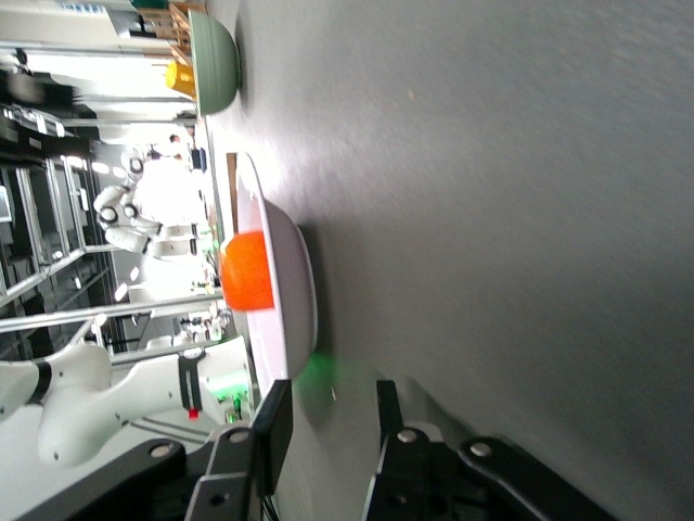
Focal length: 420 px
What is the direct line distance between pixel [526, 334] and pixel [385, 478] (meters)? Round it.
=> 0.05 m
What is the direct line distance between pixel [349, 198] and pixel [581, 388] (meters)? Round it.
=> 0.14 m
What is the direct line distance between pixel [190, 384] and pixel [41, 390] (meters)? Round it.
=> 0.26 m
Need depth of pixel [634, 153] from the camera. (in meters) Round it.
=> 0.07 m
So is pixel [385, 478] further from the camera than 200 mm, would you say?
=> No
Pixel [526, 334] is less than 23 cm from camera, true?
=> Yes
